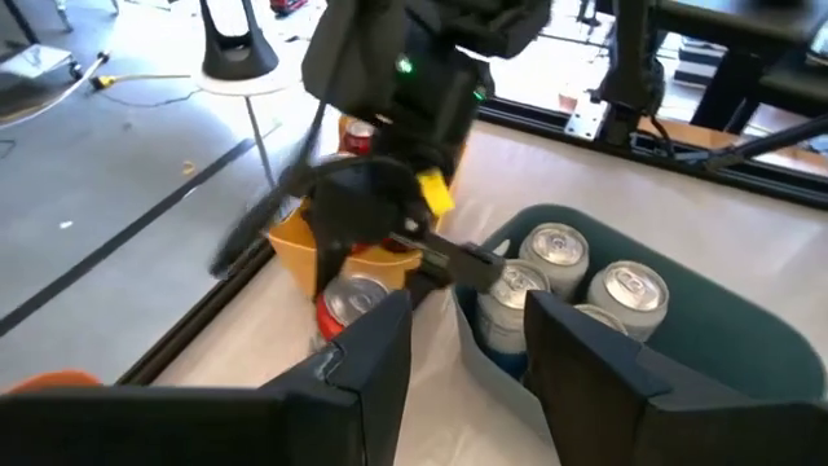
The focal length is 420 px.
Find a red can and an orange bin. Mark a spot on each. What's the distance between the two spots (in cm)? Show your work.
Red can: pixel (352, 295), depth ≈ 34.0 cm
Orange bin: pixel (381, 264), depth ≈ 38.7 cm
Gap across the image ≈ 2.9 cm
Depth gap = 38.7 − 34.0 = 4.7 cm
Distance = √(gap across the image² + depth gap²) = √(2.9² + 4.7²) = 5.5 cm
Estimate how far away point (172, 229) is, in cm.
183.3
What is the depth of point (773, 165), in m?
0.694
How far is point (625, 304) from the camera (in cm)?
35.4
